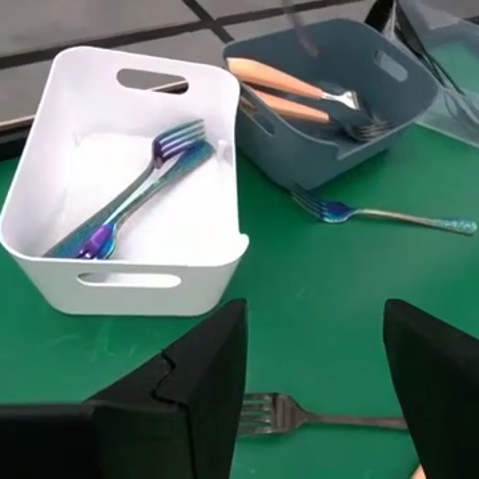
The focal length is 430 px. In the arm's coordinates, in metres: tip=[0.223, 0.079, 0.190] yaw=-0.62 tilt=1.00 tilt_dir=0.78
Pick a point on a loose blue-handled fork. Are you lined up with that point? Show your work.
Loose blue-handled fork: pixel (386, 214)
Where the gripper would land if lowered straight down: (210, 458)
Offset right in the picture ≈ 0.149 m
Offset up in the picture ≈ 0.221 m
Picture right, in the arm's axes = (cos(yaw), sin(yaw)) = (cos(-0.62), sin(-0.62)) = (0.814, -0.581)
Picture up, in the arm's axes = (-sin(yaw), cos(yaw)) = (0.581, 0.814)
Move = offset right × picture right + offset up × picture up = 0.149 × (0.814, -0.581) + 0.221 × (0.581, 0.814) = (0.250, 0.093) m
New position = tip + move = (0.223, 0.079) + (0.250, 0.093) = (0.473, 0.172) m
Length of the move = √(0.250² + 0.093²) = 0.267 m
Lined up (within 0.02 m)? 0.267 ≥ 0.02, so no
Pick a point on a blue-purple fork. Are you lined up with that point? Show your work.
Blue-purple fork: pixel (97, 241)
Where the gripper would land if lowered straight down: (210, 458)
Offset right in the picture ≈ -0.093 m
Offset up in the picture ≈ 0.125 m
Picture right, in the arm's axes = (cos(yaw), sin(yaw)) = (cos(-0.62), sin(-0.62)) = (0.814, -0.581)
Picture up, in the arm's axes = (-sin(yaw), cos(yaw)) = (0.581, 0.814)
Move = offset right × picture right + offset up × picture up = -0.093 × (0.814, -0.581) + 0.125 × (0.581, 0.814) = (-0.003, 0.156) m
New position = tip + move = (0.223, 0.079) + (-0.003, 0.156) = (0.220, 0.235) m
Length of the move = √((-0.003)² + 0.156²) = 0.156 m
Lined up (within 0.02 m)? 0.156 ≥ 0.02, so no
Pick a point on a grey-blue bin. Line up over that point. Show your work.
Grey-blue bin: pixel (394, 108)
Where the gripper would land if lowered straight down: (210, 458)
Offset right in the picture ≈ 0.163 m
Offset up in the picture ≈ 0.347 m
Picture right, in the arm's axes = (cos(yaw), sin(yaw)) = (cos(-0.62), sin(-0.62)) = (0.814, -0.581)
Picture up, in the arm's axes = (-sin(yaw), cos(yaw)) = (0.581, 0.814)
Move = offset right × picture right + offset up × picture up = 0.163 × (0.814, -0.581) + 0.347 × (0.581, 0.814) = (0.334, 0.188) m
New position = tip + move = (0.223, 0.079) + (0.334, 0.188) = (0.557, 0.267) m
Length of the move = √(0.334² + 0.188²) = 0.383 m
Lined up before the move (within 0.02 m)? 0.383 ≥ 0.02, so no
